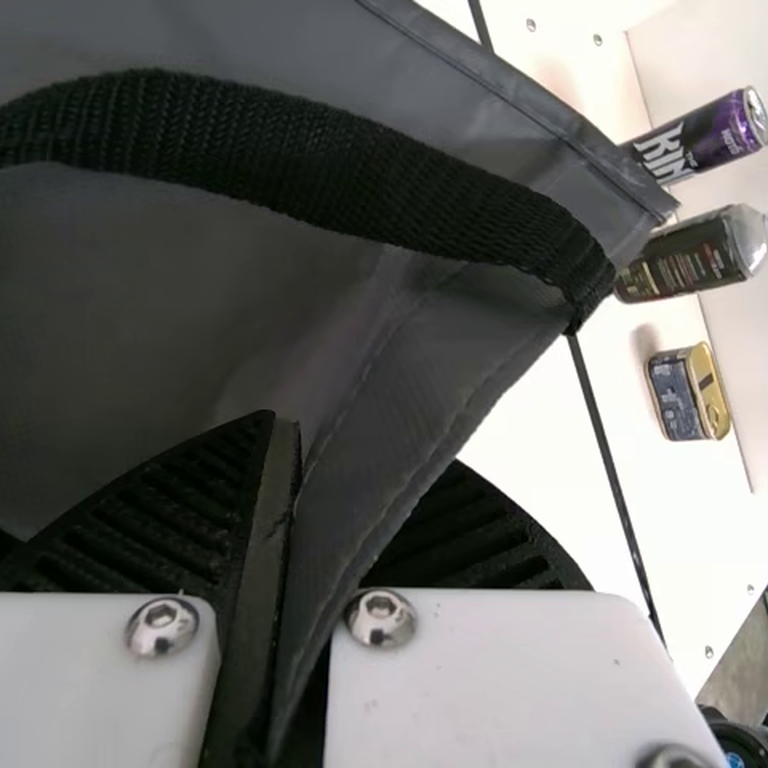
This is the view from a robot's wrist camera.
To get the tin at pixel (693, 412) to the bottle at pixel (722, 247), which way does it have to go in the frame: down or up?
up

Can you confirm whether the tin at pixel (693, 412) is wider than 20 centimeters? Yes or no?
no

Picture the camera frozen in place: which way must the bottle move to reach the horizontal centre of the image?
left

